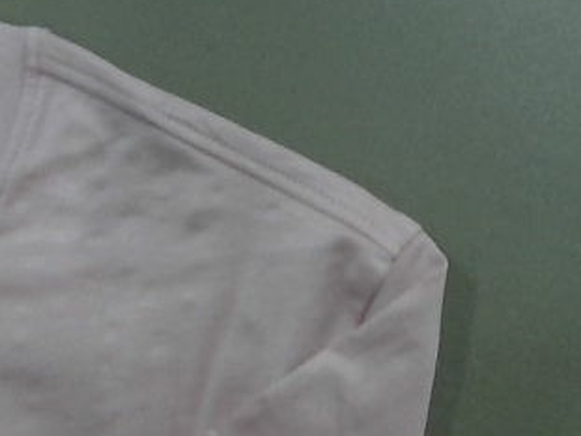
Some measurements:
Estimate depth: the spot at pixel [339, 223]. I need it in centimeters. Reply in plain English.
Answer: Seen from the camera, the spot at pixel [339, 223] lies at a depth of 24.3cm.
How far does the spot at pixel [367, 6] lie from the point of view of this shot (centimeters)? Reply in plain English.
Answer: The range from the camera to the spot at pixel [367, 6] is 25.7cm.
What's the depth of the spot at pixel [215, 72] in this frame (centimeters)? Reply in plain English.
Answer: Seen from the camera, the spot at pixel [215, 72] lies at a depth of 26.3cm.
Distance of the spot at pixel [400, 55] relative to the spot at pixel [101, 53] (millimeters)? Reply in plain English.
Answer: The estimated distance from the spot at pixel [400, 55] to the spot at pixel [101, 53] is 93mm.
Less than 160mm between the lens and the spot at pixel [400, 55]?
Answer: no
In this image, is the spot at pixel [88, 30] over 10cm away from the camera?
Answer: yes
